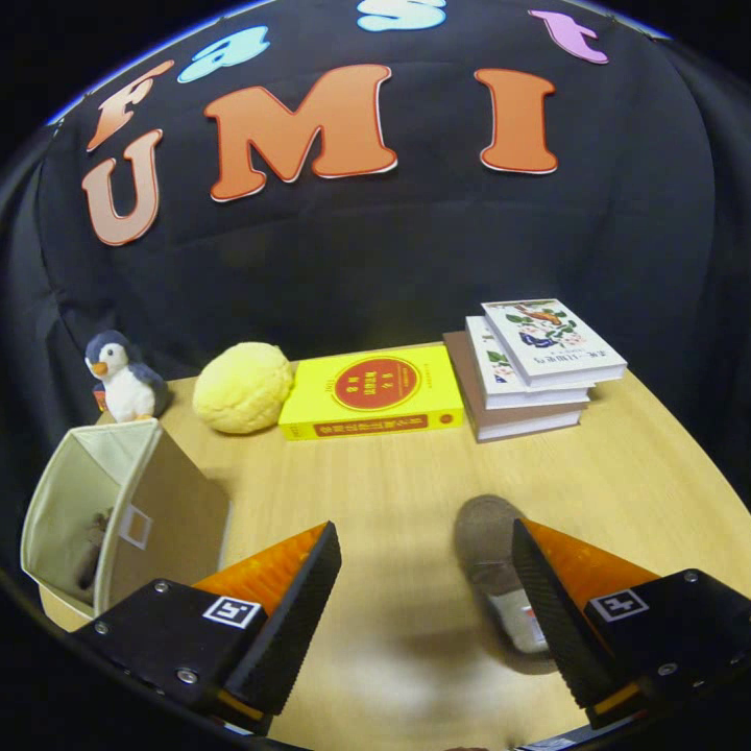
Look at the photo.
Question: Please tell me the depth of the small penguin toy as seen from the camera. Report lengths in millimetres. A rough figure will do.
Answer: Estimated at 453 millimetres.

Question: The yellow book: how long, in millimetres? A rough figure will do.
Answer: My estimate is 253 millimetres.

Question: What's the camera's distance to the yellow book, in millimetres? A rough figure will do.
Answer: 481 millimetres, roughly.

